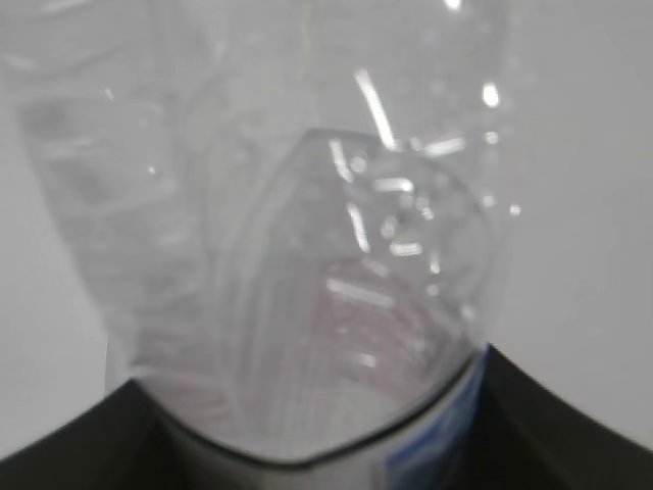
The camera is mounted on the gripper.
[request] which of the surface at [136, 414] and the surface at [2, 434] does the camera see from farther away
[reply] surface at [2, 434]
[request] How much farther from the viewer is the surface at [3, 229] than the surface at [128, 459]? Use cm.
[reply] 26.9
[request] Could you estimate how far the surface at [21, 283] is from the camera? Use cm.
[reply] 33.8
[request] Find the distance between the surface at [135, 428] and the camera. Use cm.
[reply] 7.3
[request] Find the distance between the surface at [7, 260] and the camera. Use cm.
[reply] 33.8
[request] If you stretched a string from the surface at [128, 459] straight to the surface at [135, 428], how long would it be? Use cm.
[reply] 0.7
